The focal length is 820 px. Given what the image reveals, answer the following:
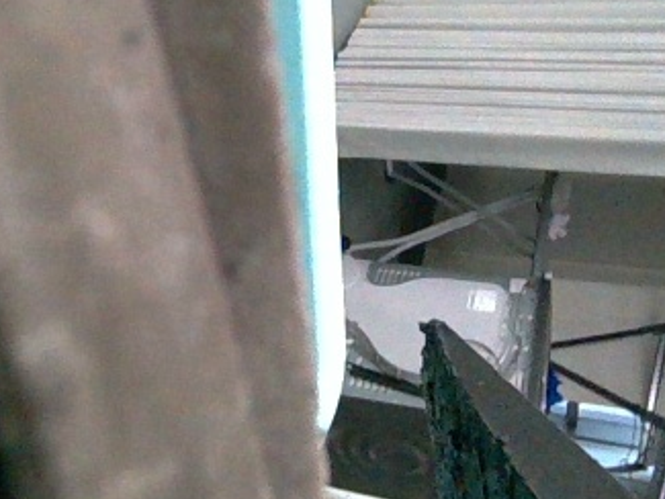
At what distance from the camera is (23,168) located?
75 mm

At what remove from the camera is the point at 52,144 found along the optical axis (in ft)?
0.252

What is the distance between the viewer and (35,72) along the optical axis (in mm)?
75

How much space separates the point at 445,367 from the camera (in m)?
0.097
